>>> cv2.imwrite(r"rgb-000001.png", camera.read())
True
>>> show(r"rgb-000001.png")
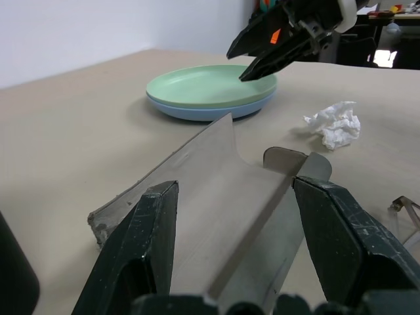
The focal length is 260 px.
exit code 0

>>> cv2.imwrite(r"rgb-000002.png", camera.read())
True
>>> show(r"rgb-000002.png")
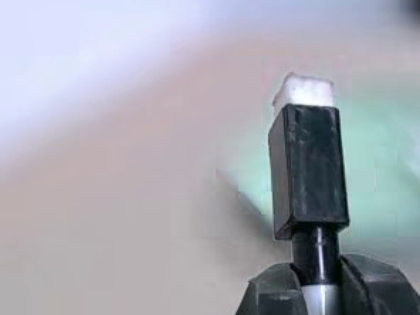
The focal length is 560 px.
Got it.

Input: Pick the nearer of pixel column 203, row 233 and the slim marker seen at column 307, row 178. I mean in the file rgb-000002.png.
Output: slim marker seen at column 307, row 178
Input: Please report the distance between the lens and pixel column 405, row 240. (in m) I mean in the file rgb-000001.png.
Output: 0.167
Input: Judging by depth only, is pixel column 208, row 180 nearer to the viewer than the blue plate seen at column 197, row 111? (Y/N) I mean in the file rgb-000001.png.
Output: Y.
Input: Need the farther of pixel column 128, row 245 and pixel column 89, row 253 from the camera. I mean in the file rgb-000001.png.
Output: pixel column 89, row 253
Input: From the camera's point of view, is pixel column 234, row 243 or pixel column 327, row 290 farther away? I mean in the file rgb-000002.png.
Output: pixel column 234, row 243
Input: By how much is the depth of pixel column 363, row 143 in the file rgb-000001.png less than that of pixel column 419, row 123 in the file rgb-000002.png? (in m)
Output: 0.167
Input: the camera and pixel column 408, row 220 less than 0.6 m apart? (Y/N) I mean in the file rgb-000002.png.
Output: Y.
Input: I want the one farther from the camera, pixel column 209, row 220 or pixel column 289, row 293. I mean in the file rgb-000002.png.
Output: pixel column 209, row 220
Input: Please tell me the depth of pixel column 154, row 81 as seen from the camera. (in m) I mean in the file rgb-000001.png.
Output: 0.402
